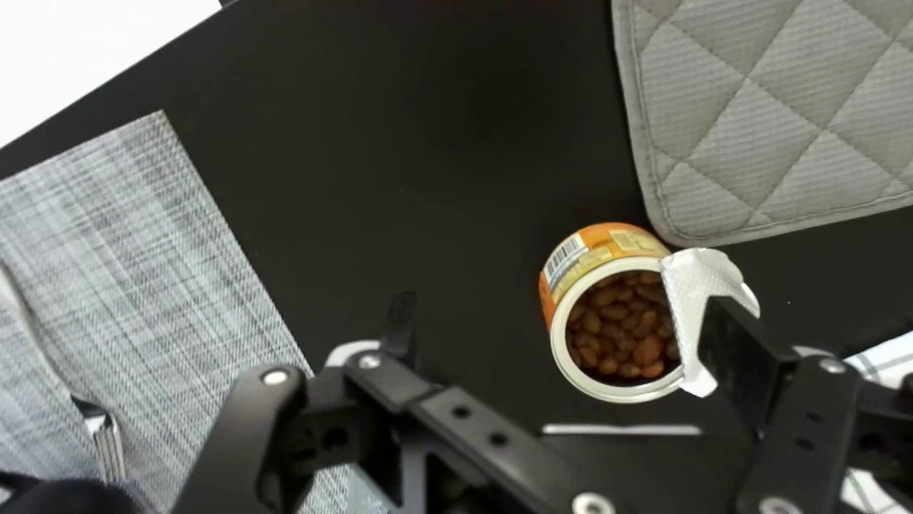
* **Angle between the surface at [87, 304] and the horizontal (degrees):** 1
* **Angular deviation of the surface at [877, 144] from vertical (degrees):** 87
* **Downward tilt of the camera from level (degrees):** 69
